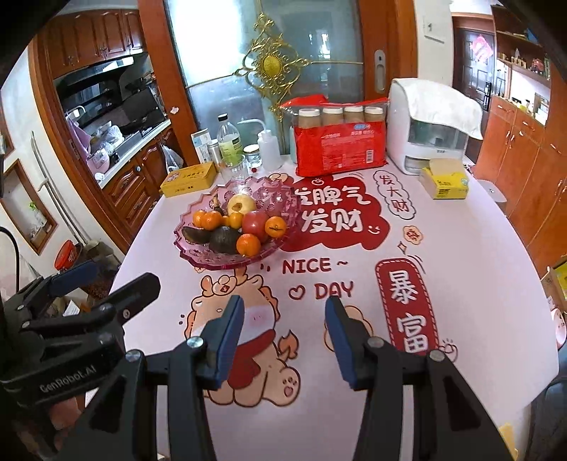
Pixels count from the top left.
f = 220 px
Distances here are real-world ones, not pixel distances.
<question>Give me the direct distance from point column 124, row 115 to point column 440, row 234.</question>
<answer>266.3 centimetres</answer>
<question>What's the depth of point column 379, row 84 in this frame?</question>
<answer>51.8 centimetres</answer>
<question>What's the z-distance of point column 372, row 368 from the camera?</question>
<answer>6.9 centimetres</answer>
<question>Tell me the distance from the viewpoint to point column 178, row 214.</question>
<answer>58.5 centimetres</answer>
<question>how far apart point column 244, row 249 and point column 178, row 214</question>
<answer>32.1 centimetres</answer>
